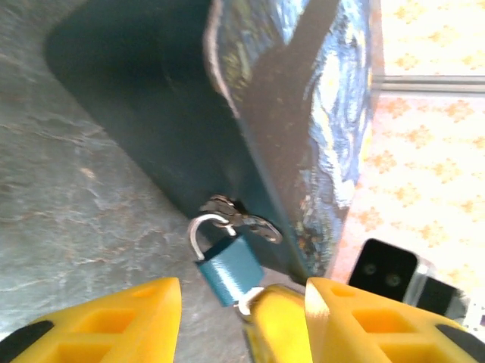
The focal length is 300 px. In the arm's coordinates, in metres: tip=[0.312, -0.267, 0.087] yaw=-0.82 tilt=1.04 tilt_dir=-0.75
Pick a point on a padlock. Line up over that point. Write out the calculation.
Padlock: pixel (229, 266)
Where the gripper would land: (96, 230)
Gap right in the image ≈ 0.023 m
Gap up in the image ≈ -0.013 m
Image right, in the arm's axes = (cos(yaw), sin(yaw)) = (cos(-0.82), sin(-0.82)) = (0.682, -0.731)
Image up, in the arm's axes = (-sin(yaw), cos(yaw)) = (0.731, 0.682)
Move = gap right × image right + gap up × image up = 0.023 × (0.682, -0.731) + (-0.013) × (0.731, 0.682) = (0.006, -0.026) m
Goal = tip + move = (0.312, -0.267) + (0.006, -0.026) = (0.318, -0.293) m
Length of the move = √(0.006² + (-0.026)²) = 0.027 m
Lined up already (within 0.02 m)? 0.027 ≥ 0.02, so no
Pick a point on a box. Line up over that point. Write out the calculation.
Box: pixel (295, 113)
Where the gripper would land: (96, 230)
Gap right in the image ≈ 0.035 m
Gap up in the image ≈ 0.051 m
Image right, in the arm's axes = (cos(yaw), sin(yaw)) = (cos(-0.82), sin(-0.82)) = (0.682, -0.731)
Image up, in the arm's axes = (-sin(yaw), cos(yaw)) = (0.731, 0.682)
Move = gap right × image right + gap up × image up = 0.035 × (0.682, -0.731) + 0.051 × (0.731, 0.682) = (0.061, 0.009) m
Goal = tip + move = (0.312, -0.267) + (0.061, 0.009) = (0.373, -0.258) m
Length of the move = √(0.061² + 0.009²) = 0.062 m
Lined up already (within 0.02 m)? 0.062 ≥ 0.02, so no
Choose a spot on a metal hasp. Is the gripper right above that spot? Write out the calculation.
Metal hasp: pixel (246, 219)
Where the gripper would land: (96, 230)
Gap right in the image ≈ 0.027 m
Gap up in the image ≈ 0.009 m
Image right, in the arm's axes = (cos(yaw), sin(yaw)) = (cos(-0.82), sin(-0.82)) = (0.682, -0.731)
Image up, in the arm's axes = (-sin(yaw), cos(yaw)) = (0.731, 0.682)
Move = gap right × image right + gap up × image up = 0.027 × (0.682, -0.731) + 0.009 × (0.731, 0.682) = (0.025, -0.014) m
Goal = tip + move = (0.312, -0.267) + (0.025, -0.014) = (0.337, -0.281) m
Length of the move = √(0.025² + (-0.014)²) = 0.029 m
Lined up (within 0.02 m)? 0.029 ≥ 0.02, so no
